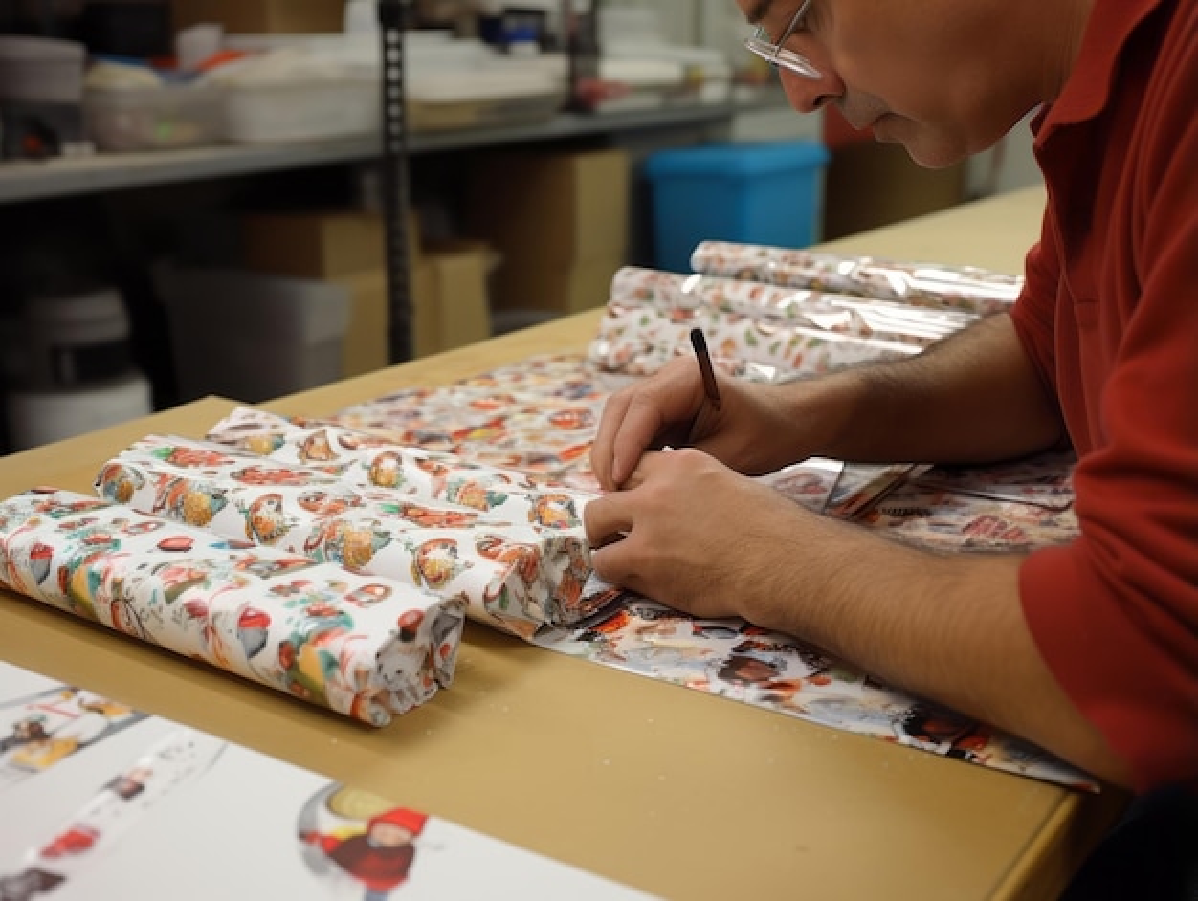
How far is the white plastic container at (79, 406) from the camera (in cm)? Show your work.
Edge pixels: (9, 422), (152, 398)
True span ≈ 24.0 cm
Apparent span = √((152 − 9)² + (422 − 398)²) = 145 px
Focal length ≈ 1260 px
Distance from the camera = focal length × true span ÷ apparent span = 1260 × 24.0 ÷ 145 = 208.6 cm
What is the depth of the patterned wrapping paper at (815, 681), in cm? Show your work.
Edge pixels: (544, 628), (1097, 783)
True span ≈ 35.9 cm
Apparent span = √((1097 − 544)² + (783 − 628)²) = 574 px
Distance from the camera = focal length × true span ÷ apparent span = 1260 × 35.9 ÷ 574 = 78.8 cm
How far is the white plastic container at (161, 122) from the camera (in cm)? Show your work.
Edge pixels: (84, 122), (222, 114)
True span ≈ 23.0 cm
Apparent span = √((222 − 84)² + (122 − 114)²) = 138 px
Distance from the camera = focal length × true span ÷ apparent span = 1260 × 23.0 ÷ 138 = 210.0 cm
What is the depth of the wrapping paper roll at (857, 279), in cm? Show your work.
Edge pixels: (692, 251), (1017, 295)
True span ≈ 38.6 cm
Apparent span = √((1017 − 692)² + (295 − 251)²) = 328 px
Distance from the camera = focal length × true span ÷ apparent span = 1260 × 38.6 ÷ 328 = 148.3 cm
